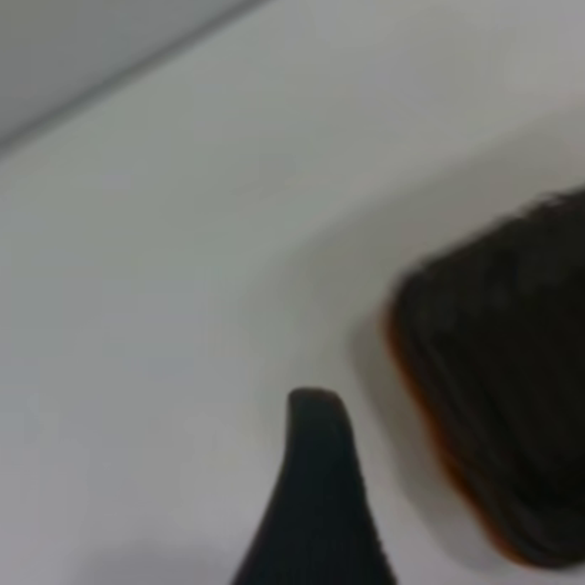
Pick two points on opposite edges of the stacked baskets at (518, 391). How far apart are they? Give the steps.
Actual size ≈ 21.3 cm
Edge pixels: (518, 214), (518, 554)
Size in the image = 554 − 214 = 340 px
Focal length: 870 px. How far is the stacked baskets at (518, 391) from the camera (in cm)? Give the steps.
Distance from the camera = focal length × actual size / size in the image = 870 × 21.3 / 340 = 54.5 cm
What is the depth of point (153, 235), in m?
0.693
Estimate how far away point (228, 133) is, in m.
0.722
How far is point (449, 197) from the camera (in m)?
0.696
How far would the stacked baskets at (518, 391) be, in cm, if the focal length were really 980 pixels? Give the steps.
Distance from the camera = focal length × actual size / size in the image = 980 × 21.3 / 340 = 61.4 cm
